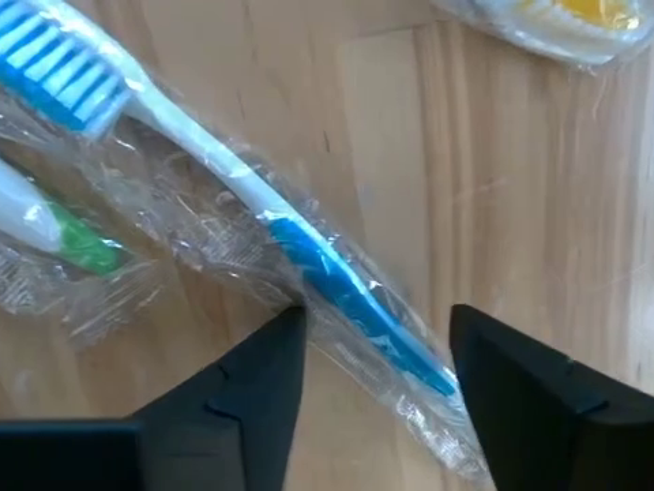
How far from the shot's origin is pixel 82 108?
0.247 ft

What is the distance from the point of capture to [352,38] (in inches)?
3.38

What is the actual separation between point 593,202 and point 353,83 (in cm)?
6.7

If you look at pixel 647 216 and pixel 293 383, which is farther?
pixel 647 216

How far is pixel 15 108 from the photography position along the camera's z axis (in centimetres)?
7.9

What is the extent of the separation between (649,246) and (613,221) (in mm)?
15

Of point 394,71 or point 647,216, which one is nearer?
point 394,71

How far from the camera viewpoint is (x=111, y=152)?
0.277ft

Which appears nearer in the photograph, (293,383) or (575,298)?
(293,383)

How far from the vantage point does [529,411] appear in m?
0.069

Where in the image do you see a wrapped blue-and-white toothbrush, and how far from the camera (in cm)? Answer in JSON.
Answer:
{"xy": [305, 253], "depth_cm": 9.2}

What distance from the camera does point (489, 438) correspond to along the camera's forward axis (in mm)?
84

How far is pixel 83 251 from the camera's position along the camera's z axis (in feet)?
0.291

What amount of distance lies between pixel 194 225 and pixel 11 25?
43mm

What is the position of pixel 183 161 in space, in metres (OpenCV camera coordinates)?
(-0.028, -0.016, 0.087)

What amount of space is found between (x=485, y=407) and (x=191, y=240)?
0.222 ft

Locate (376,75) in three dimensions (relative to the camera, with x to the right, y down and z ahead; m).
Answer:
(0.010, -0.034, 0.089)

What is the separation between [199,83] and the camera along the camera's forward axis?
0.084 meters
